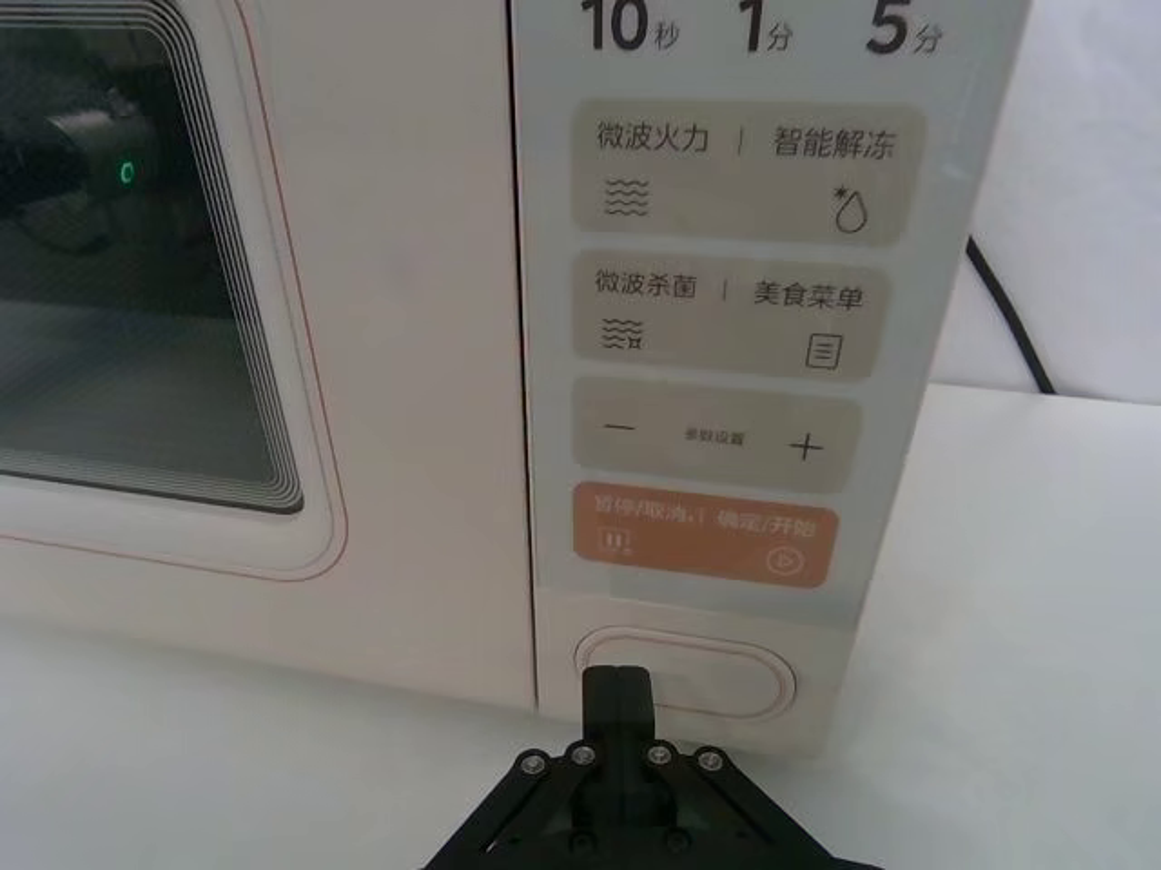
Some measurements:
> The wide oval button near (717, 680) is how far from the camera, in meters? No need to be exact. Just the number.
0.19
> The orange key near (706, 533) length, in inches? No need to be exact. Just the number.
2
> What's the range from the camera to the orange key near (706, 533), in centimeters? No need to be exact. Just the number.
16
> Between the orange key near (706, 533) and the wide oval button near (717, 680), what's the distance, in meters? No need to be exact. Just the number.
0.05
